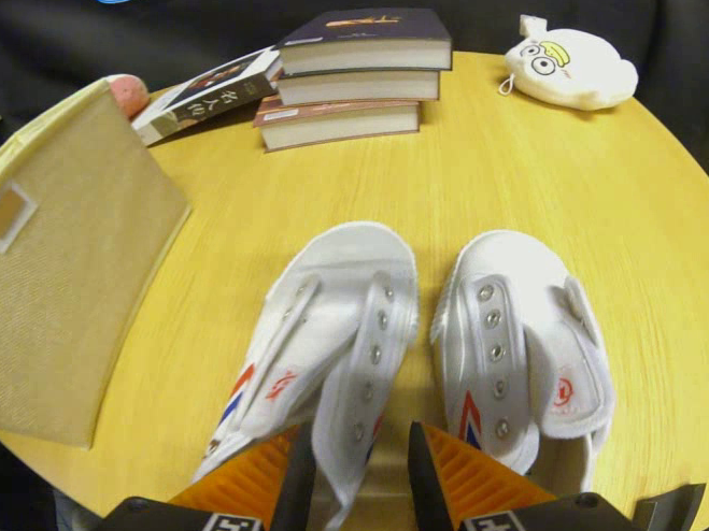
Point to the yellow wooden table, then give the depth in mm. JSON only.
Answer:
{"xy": [637, 246], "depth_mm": 218}

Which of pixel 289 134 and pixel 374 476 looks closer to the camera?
pixel 374 476

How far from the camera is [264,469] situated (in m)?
0.098

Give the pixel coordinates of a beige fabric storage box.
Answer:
[45, 289]

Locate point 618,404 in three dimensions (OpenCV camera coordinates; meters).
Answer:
(0.159, 0.093, 0.152)

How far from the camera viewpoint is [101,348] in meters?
0.220

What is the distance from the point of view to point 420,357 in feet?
0.654

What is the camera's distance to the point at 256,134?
384 mm

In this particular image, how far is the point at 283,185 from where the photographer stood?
1.032 ft

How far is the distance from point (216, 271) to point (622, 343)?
0.299 metres

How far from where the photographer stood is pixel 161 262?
285 mm

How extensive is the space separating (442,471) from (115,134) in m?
0.322

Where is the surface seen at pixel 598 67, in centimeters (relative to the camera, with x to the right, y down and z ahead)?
(29.5, -29.4, 28.7)

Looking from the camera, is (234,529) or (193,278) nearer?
(234,529)

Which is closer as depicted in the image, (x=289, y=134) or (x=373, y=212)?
(x=373, y=212)

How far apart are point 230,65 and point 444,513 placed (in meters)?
0.603

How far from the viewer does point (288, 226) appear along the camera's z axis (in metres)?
0.280

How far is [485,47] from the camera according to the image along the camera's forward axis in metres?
0.577

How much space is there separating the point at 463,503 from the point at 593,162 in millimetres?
358

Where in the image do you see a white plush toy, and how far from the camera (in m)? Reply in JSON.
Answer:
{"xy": [569, 68], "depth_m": 0.300}
